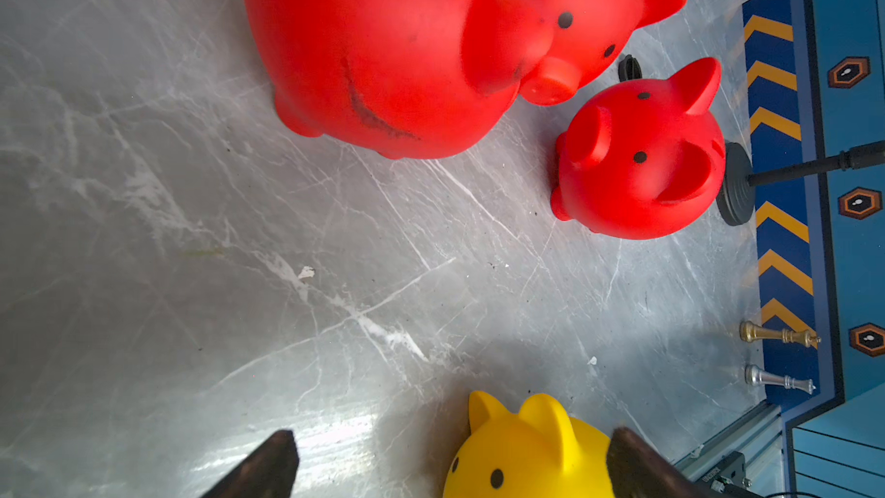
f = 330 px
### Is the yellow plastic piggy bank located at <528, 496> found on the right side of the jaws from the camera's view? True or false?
true

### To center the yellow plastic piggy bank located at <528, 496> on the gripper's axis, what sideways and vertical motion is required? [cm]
Move the gripper 3.2 centimeters right and 6.3 centimeters down.

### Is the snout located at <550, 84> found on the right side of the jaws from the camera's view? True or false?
true

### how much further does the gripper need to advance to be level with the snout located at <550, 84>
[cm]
Roughly 15.3 centimeters ahead of the tips.

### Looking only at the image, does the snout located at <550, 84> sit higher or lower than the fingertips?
The snout located at <550, 84> is higher in the image.

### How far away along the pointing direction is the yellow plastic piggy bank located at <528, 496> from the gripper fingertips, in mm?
22 millimeters or so.

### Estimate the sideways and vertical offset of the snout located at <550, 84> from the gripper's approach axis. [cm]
The sideways and vertical offset from the gripper's axis to the snout located at <550, 84> is 5.6 centimeters right and 8.9 centimeters up.

